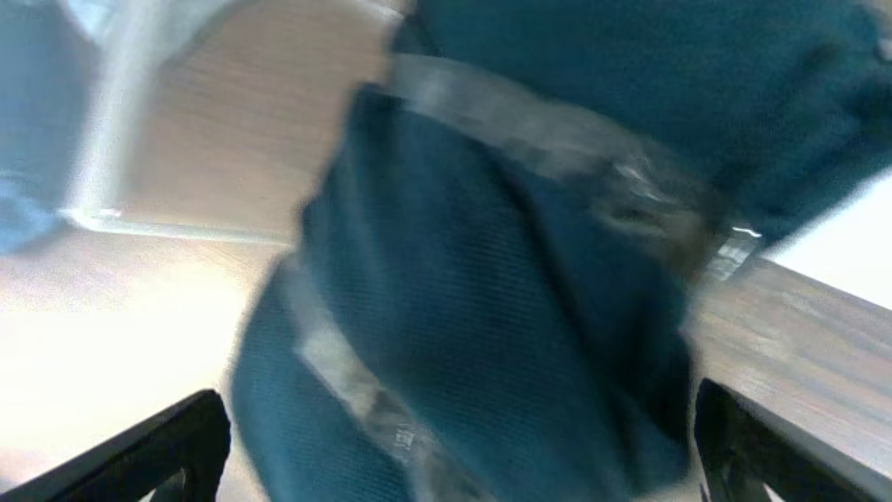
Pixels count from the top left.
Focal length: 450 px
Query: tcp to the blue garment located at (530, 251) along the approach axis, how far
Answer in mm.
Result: That'd be 17 mm.
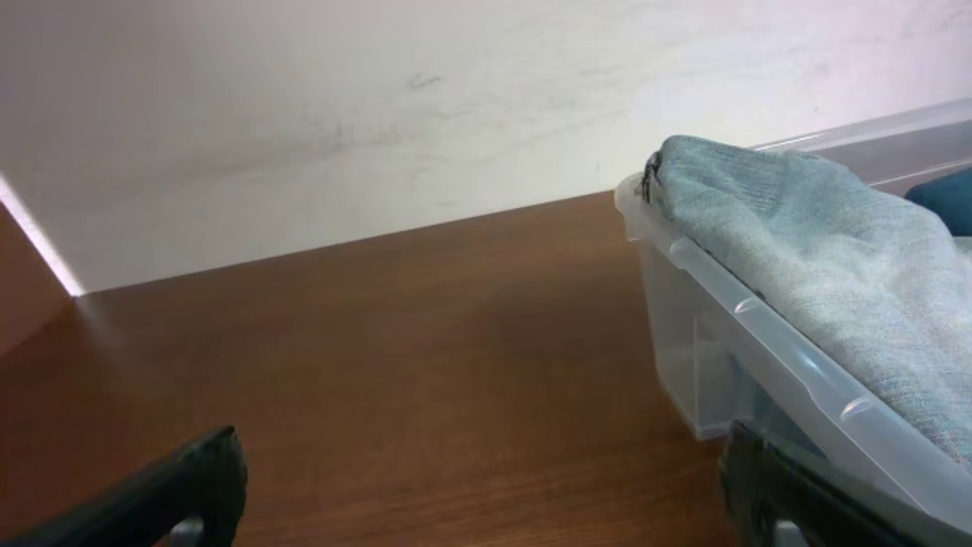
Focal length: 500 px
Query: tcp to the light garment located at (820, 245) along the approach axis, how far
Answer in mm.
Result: That'd be 116 mm.
